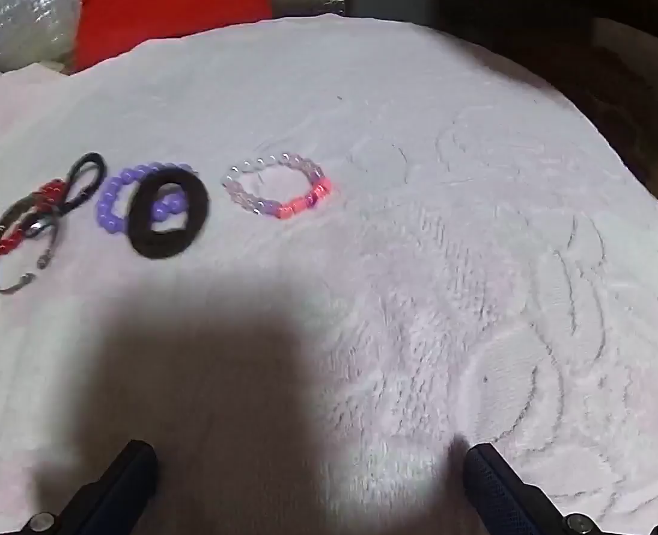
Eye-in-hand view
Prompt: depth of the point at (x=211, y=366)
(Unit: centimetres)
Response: 12.9

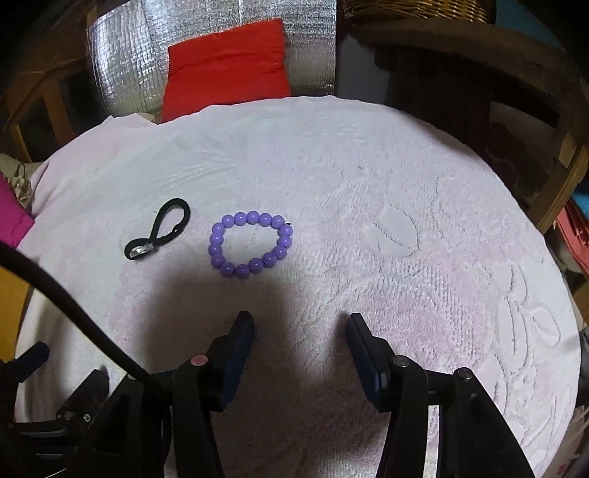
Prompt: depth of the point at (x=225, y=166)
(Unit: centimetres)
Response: 22.0

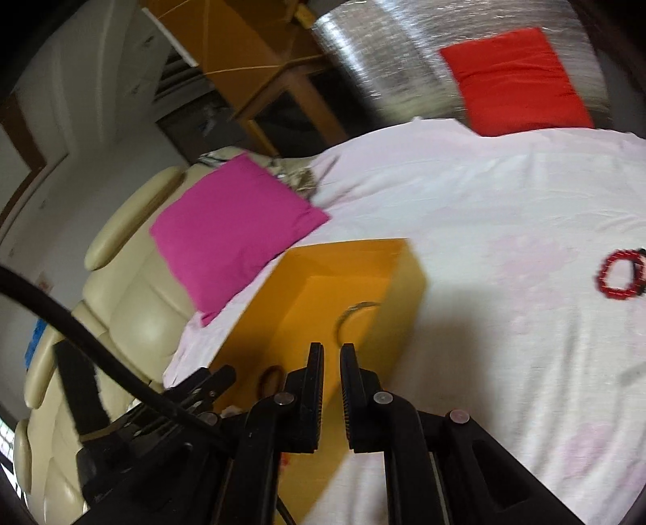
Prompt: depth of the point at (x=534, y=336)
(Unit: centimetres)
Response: 14.4

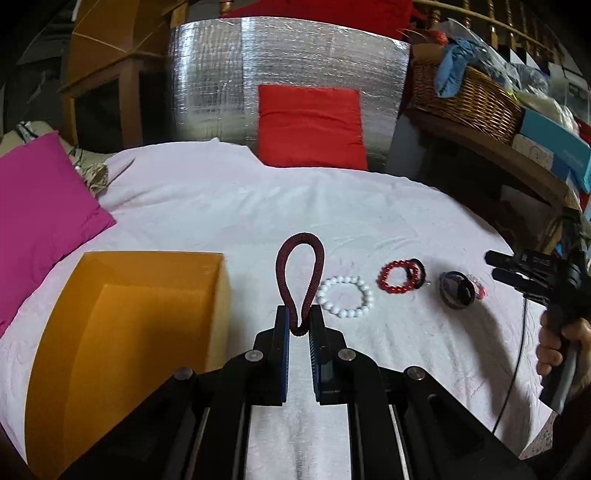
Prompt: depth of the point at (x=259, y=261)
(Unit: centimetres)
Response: 30.0

